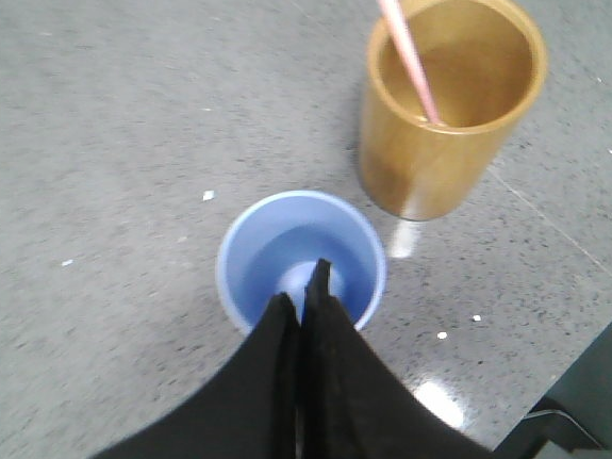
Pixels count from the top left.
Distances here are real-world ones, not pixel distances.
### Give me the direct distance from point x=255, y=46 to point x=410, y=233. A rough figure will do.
About 0.19 metres.

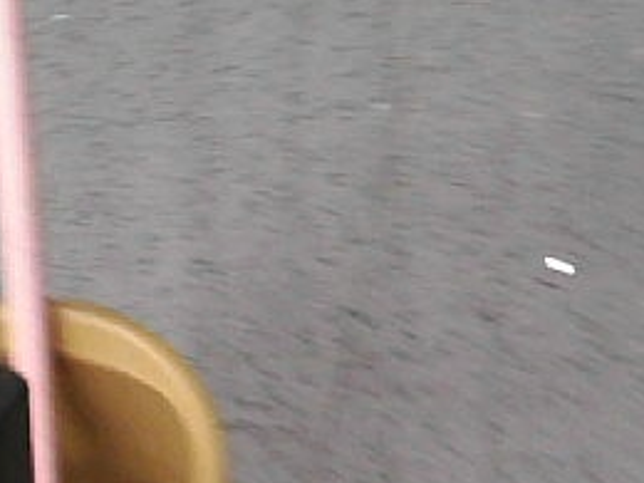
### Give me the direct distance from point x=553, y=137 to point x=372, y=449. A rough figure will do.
About 0.15 metres.

